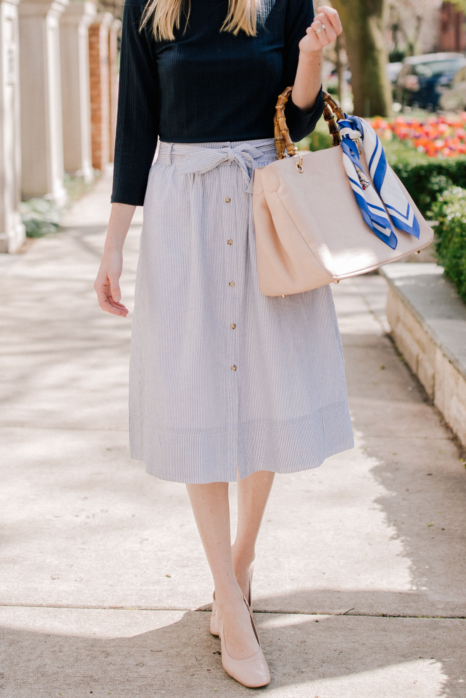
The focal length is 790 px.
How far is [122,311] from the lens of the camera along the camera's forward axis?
2193mm

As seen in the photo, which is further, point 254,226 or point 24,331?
point 24,331

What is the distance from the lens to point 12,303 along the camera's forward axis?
597cm

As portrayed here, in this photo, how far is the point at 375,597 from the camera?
251 centimetres

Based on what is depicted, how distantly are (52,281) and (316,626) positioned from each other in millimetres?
4857

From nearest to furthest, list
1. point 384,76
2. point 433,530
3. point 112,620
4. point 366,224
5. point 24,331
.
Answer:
point 366,224 < point 112,620 < point 433,530 < point 24,331 < point 384,76

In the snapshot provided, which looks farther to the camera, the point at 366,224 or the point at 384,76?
the point at 384,76

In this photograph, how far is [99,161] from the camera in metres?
13.7

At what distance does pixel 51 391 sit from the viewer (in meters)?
4.31

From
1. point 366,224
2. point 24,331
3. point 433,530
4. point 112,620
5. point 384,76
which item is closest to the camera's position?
point 366,224

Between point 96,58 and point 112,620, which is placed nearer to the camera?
point 112,620

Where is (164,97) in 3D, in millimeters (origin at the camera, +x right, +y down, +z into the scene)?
(-182, -669, 2096)

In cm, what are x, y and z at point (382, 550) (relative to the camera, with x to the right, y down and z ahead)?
(53, 71, 279)

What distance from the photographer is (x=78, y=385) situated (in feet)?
14.5

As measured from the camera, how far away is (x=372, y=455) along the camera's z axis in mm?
3604

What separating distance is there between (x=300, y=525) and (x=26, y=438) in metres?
1.43

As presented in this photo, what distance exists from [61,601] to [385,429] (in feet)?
6.46

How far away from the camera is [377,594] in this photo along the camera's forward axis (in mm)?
2531

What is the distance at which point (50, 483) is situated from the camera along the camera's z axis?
3.26m

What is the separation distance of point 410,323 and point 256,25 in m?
2.96

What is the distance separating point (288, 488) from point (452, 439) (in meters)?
0.97

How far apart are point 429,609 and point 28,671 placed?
1.20 meters

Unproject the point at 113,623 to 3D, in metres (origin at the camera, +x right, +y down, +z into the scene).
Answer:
(-0.36, 0.82, 2.36)
